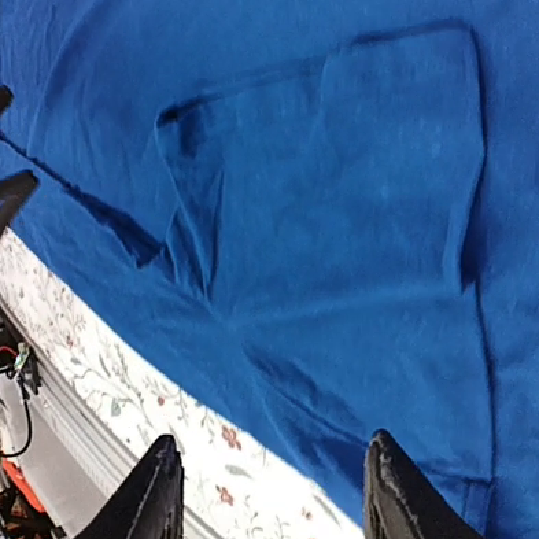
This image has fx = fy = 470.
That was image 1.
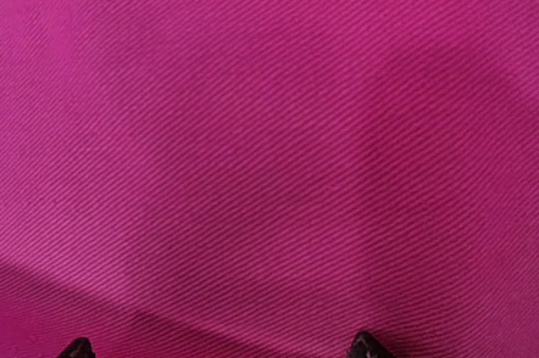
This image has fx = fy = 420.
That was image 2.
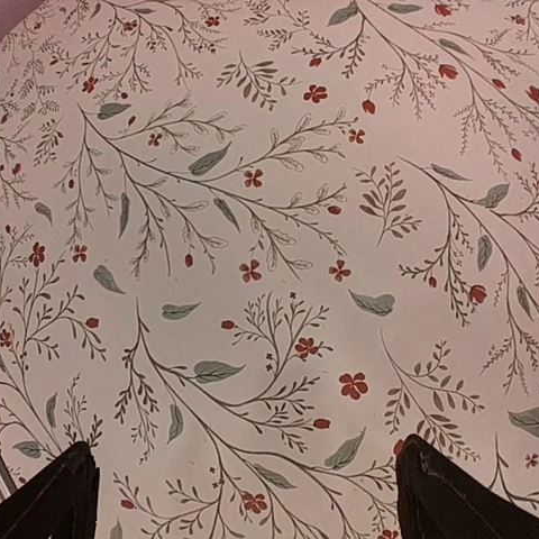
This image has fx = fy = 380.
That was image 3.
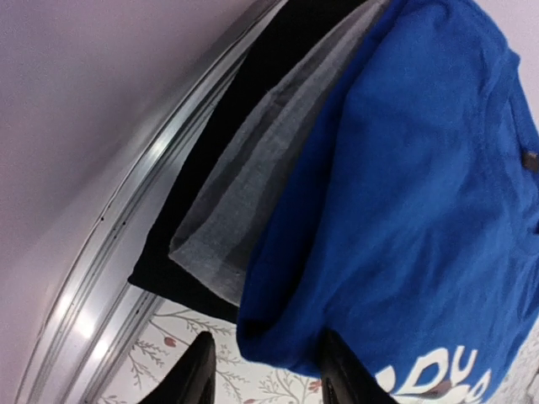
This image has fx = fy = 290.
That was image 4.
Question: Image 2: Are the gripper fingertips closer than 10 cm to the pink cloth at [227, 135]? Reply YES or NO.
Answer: YES

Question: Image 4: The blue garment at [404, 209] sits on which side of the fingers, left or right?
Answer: Right!

